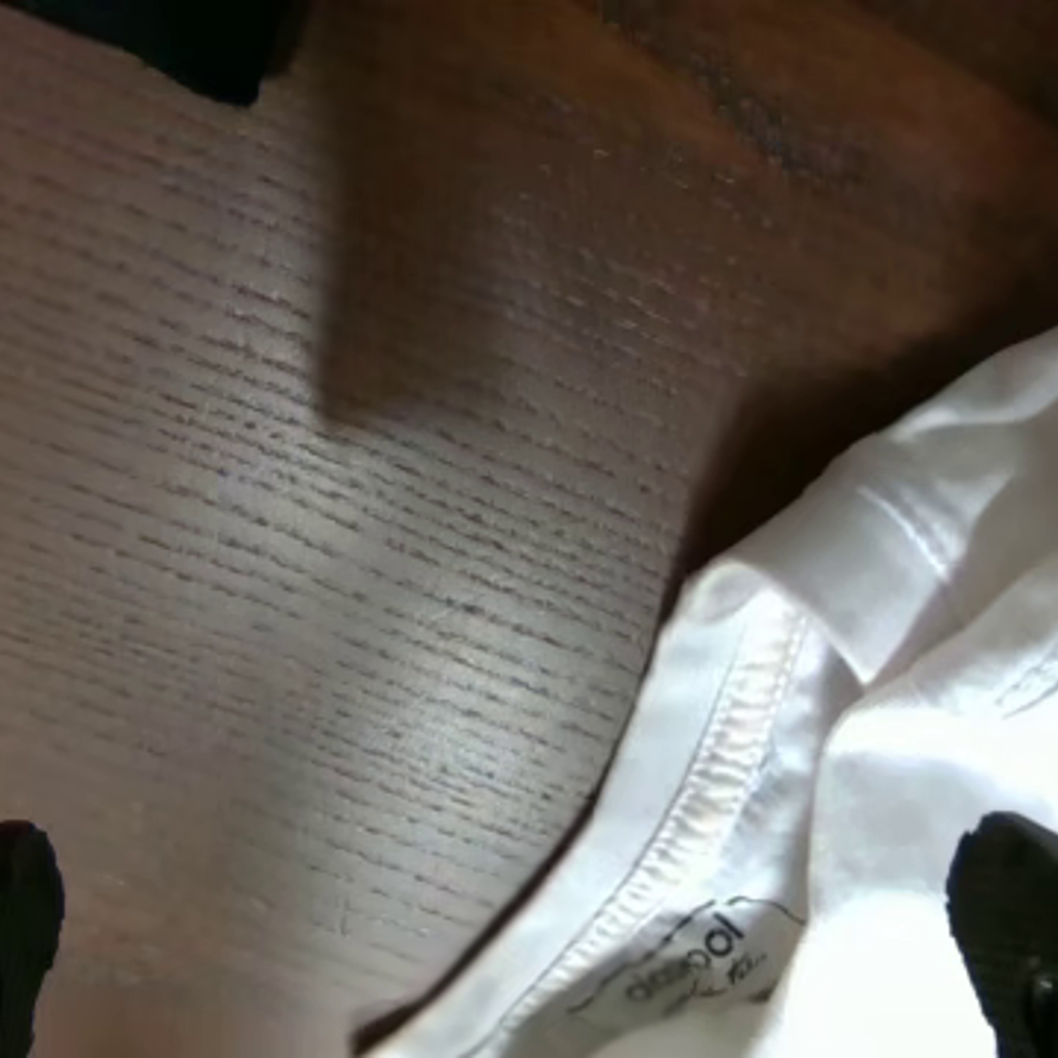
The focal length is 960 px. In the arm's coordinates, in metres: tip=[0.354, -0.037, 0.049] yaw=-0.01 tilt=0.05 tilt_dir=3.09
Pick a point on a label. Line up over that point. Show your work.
Label: pixel (692, 956)
Going straight down, the gripper lands at: (520, 578)
Error right in the image ≈ 0.034 m
Error up in the image ≈ -0.078 m
Image right, in the arm's axes = (cos(yaw), sin(yaw)) = (cos(-0.01), sin(-0.01)) = (1.000, -0.010)
Image up, in the arm's axes = (-sin(yaw), cos(yaw)) = (0.010, 1.000)
Move = error right * image right + error up * image up = 0.034 * (1.000, -0.010) + (-0.078) * (0.010, 1.000) = (0.033, -0.078) m
New position = tip + move = (0.354, -0.037) + (0.033, -0.078) = (0.387, -0.115) m
Distance to move = sqrt(0.033^2 + (-0.078)^2) = 0.085 m
Already lined up (within 0.02 m)? 0.085 >= 0.02, so no
